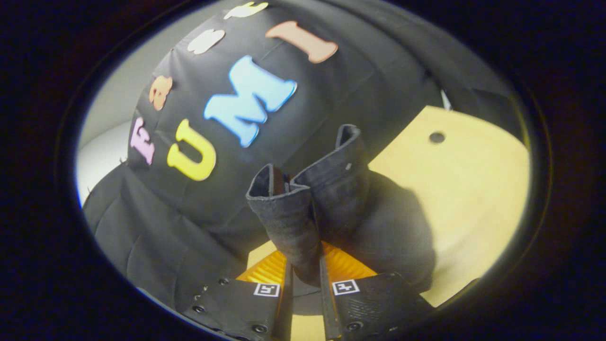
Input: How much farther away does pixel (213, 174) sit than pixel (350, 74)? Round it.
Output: 11cm.
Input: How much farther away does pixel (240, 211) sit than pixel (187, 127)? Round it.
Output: 17cm.
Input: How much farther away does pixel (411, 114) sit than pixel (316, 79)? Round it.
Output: 7cm.
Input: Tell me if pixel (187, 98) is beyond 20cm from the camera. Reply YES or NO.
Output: YES.
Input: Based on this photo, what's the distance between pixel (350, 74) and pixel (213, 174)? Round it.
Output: 68cm.
